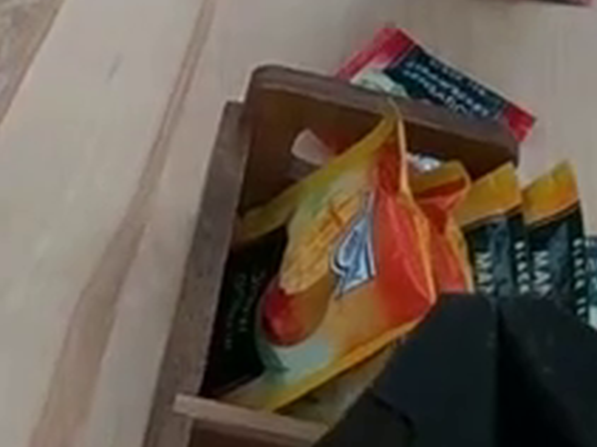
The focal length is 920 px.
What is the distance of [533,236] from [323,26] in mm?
148

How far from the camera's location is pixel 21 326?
0.777ft

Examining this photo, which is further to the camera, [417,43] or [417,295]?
[417,43]

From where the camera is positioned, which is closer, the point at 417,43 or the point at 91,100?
the point at 91,100

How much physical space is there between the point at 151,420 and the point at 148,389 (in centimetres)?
1.0

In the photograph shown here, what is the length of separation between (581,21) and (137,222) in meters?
0.213

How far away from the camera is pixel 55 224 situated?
0.255 meters

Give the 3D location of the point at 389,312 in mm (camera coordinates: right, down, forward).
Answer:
(18, 18, 185)

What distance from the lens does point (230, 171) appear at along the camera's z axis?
21.8 cm

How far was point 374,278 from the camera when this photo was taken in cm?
19.1

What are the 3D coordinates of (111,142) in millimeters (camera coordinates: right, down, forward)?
(-54, -24, 276)

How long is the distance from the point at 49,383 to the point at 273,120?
0.270 ft

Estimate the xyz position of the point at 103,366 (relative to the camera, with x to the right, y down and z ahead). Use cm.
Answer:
(-4.7, 3.5, 23.5)

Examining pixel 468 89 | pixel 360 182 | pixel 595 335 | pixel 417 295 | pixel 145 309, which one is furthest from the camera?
pixel 468 89

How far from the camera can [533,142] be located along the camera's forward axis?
320mm

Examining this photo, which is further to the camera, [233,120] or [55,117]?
[55,117]

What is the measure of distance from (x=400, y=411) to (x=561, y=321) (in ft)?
0.090

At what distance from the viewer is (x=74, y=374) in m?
0.232

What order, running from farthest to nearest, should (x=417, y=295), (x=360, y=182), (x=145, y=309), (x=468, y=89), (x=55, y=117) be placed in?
(x=468, y=89) > (x=55, y=117) > (x=145, y=309) > (x=360, y=182) > (x=417, y=295)

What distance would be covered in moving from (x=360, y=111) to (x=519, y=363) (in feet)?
0.458

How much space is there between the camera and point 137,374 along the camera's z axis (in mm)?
236

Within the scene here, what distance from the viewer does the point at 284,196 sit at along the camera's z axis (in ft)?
0.762

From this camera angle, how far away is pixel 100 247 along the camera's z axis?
25.4 cm
